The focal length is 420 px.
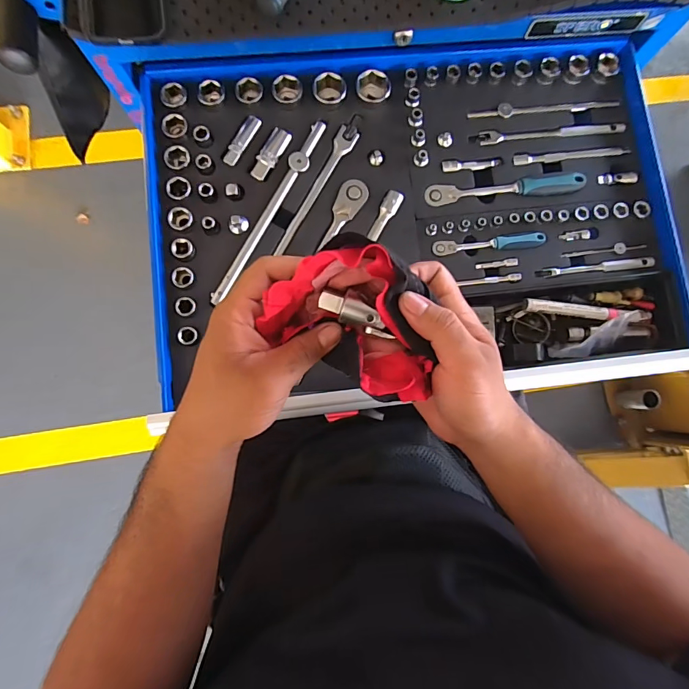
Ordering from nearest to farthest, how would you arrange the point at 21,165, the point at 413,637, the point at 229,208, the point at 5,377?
the point at 413,637, the point at 229,208, the point at 21,165, the point at 5,377

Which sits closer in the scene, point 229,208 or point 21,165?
point 229,208

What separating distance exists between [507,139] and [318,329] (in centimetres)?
39.1

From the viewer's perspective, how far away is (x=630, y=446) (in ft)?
4.409

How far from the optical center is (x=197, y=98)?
0.489 m

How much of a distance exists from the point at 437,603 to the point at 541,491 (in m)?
0.102

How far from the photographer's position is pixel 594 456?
1.186 metres

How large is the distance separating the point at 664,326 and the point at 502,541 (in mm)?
343

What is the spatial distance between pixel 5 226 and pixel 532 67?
1713 mm

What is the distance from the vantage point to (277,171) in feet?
1.591

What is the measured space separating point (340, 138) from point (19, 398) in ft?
5.675

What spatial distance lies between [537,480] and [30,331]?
1.879m

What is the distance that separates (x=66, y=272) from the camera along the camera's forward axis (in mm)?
1633

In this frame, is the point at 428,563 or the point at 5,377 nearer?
the point at 428,563

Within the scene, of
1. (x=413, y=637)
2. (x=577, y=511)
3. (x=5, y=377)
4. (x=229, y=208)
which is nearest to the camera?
(x=413, y=637)

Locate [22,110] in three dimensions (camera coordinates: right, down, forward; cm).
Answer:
(-114.0, -83.4, 148.3)

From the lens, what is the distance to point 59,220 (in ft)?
5.136

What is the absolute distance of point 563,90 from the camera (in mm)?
514

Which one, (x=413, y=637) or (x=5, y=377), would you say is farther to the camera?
(x=5, y=377)

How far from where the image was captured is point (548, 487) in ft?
0.954

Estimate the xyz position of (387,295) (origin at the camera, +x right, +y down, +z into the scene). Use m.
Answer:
(0.027, -0.031, 0.259)

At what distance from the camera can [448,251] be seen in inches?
18.80

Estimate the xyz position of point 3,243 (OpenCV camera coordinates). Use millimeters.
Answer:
(-1197, -359, 1486)
